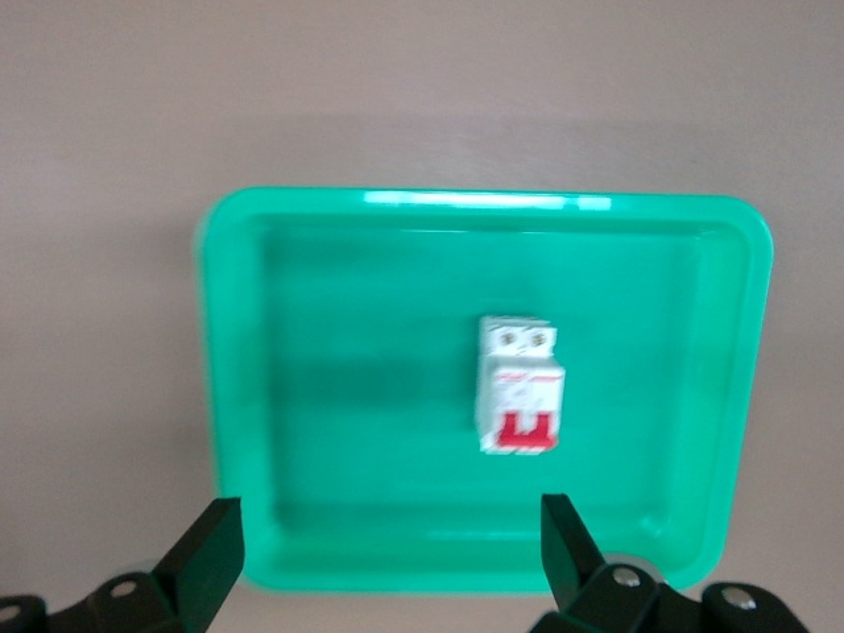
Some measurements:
| gripper-frame in-plane gripper move to the breaker at <522, 389> | Right: 0.064 m / up: 0.008 m |
| fingertip plane to the breaker at <522, 389> | 0.112 m |
